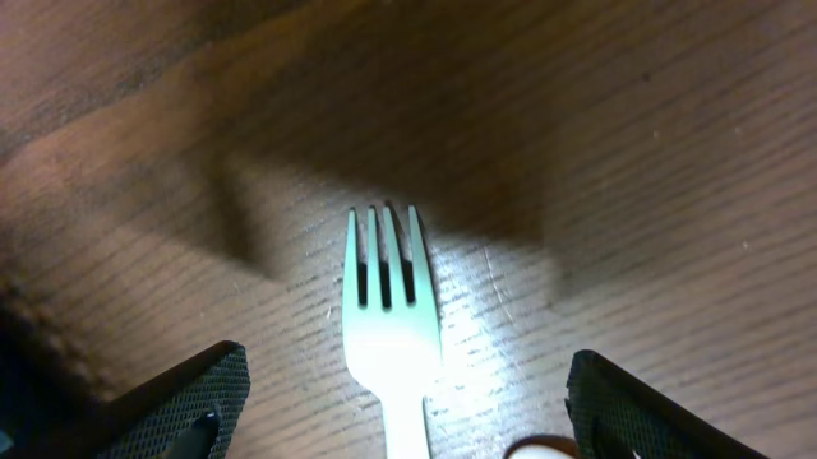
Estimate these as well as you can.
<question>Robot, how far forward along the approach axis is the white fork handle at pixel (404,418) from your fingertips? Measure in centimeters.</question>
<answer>Approx. 2.2 cm.</answer>
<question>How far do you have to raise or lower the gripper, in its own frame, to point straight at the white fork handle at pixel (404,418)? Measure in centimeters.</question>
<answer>3.8 cm down.</answer>
